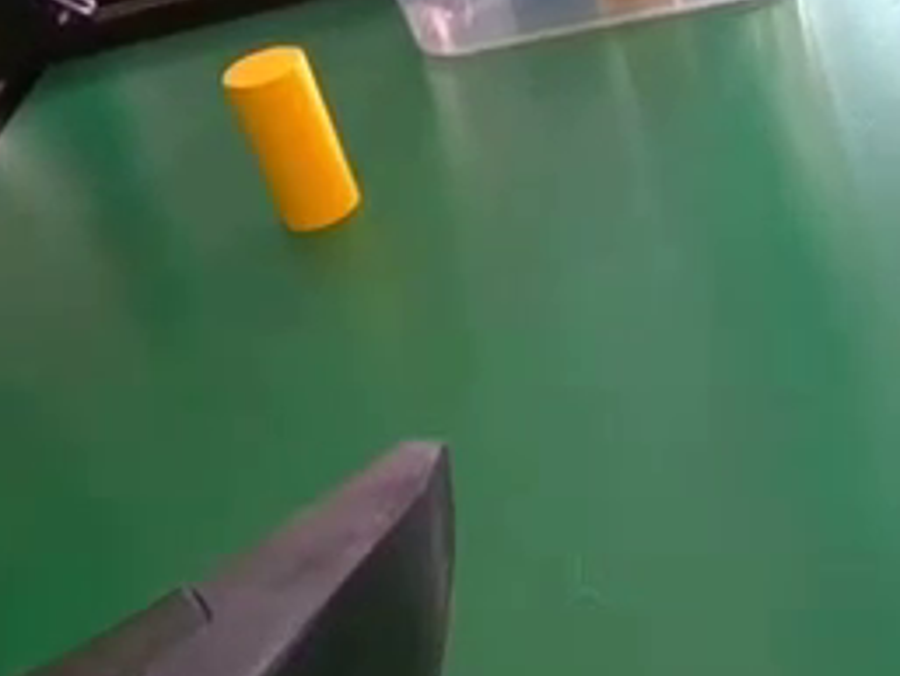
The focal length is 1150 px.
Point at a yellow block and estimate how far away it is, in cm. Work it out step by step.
Position in the image: (271, 92)
Endpoints: (257, 52), (326, 225)
Span in pixels = sqrt((326 - 257)**2 + (225 - 52)**2) = 186 px
True span ~ 6.7 cm
Depth = focal length * true span / span in pixels = 1150 * 6.7 / 186 = 41.4 cm
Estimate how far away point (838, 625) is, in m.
0.25
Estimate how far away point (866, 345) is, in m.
0.32
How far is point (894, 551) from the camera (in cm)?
25.9
